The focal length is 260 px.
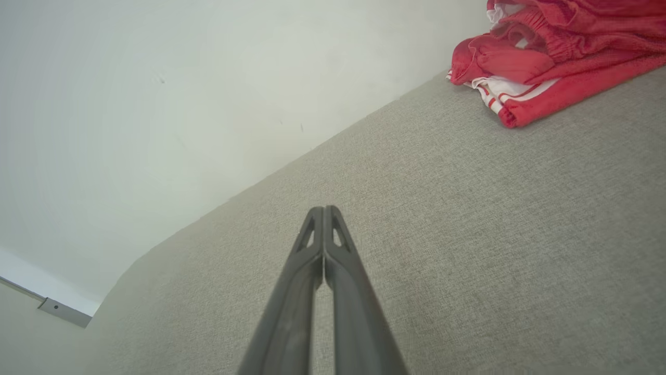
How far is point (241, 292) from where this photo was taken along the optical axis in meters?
0.26

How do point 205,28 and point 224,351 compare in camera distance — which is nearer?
point 224,351

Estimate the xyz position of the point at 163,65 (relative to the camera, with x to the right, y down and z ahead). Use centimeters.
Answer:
(-35.8, -29.5, 51.8)

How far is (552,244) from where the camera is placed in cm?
14.9

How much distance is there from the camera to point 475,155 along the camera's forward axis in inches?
8.80

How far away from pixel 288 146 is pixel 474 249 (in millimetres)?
536

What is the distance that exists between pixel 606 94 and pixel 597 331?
0.19m

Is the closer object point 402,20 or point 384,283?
point 384,283

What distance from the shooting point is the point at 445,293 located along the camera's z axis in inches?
6.39

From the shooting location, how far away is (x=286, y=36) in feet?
1.63

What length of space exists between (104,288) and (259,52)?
1.04 m

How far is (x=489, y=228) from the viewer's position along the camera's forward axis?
0.17m

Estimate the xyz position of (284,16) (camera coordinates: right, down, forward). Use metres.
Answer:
(-0.096, -0.363, 0.477)

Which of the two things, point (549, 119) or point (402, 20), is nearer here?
point (549, 119)

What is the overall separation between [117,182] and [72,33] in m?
0.35

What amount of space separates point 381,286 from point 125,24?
2.188ft

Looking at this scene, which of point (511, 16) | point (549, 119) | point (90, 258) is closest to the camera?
point (549, 119)

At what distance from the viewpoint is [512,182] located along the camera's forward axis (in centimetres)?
18.8

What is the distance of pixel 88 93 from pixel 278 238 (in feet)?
2.02

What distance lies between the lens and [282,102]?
571 millimetres

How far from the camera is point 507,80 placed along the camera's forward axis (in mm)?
240

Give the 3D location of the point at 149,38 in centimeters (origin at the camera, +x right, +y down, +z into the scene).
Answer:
(-36.8, -33.5, 48.6)

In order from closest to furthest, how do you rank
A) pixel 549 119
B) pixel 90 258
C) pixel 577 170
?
pixel 577 170 → pixel 549 119 → pixel 90 258
